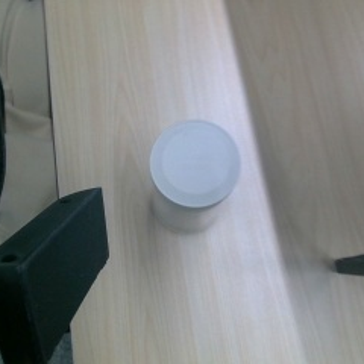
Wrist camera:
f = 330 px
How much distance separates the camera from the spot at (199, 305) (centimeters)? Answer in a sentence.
The distance between the lens and the spot at (199, 305) is 36.8 cm.

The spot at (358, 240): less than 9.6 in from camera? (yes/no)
no

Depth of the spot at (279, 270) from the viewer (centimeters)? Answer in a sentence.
The depth of the spot at (279, 270) is 38.1 cm.

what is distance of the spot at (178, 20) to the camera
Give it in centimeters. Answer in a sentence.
The spot at (178, 20) is at a depth of 45.9 cm.

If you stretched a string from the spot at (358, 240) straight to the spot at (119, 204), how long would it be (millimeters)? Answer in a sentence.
The actual distance between the spot at (358, 240) and the spot at (119, 204) is close to 298 mm.

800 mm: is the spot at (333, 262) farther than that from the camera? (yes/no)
no

